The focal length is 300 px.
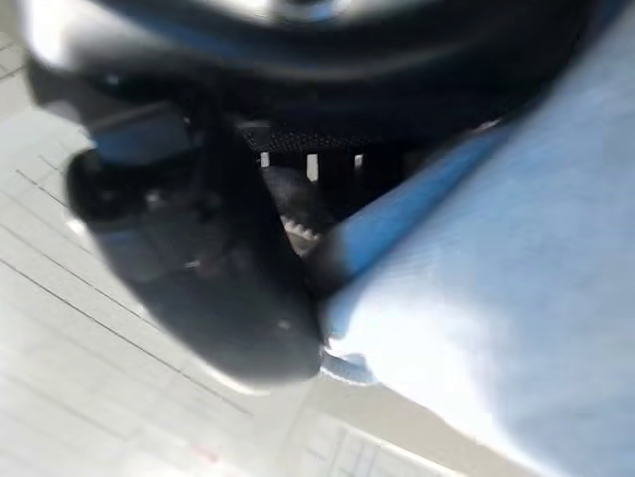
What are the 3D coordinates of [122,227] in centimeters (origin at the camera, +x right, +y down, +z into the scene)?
(-3.2, -0.4, 4.9)

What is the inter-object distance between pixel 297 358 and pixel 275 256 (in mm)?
29

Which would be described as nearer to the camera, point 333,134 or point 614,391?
point 614,391

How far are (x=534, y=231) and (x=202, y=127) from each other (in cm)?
5.5

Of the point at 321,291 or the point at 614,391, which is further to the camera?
the point at 321,291

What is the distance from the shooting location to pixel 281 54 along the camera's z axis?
4.9 cm

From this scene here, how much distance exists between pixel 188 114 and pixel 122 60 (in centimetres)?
1.3

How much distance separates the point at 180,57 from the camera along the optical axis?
4.7 cm

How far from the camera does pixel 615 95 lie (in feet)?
0.129

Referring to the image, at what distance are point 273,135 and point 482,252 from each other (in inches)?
1.84

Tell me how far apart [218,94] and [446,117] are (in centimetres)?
4.5

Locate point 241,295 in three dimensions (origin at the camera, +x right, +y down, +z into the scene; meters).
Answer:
(-0.015, 0.009, 0.060)

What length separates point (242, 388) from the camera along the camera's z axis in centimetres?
7.9

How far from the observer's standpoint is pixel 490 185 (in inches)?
1.93

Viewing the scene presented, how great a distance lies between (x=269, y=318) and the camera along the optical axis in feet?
0.213

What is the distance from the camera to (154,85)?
4.8 centimetres

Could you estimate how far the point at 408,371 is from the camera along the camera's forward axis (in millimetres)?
61

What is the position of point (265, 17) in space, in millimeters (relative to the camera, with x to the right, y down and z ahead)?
(-8, -35, 46)

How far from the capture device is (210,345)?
6.8 centimetres
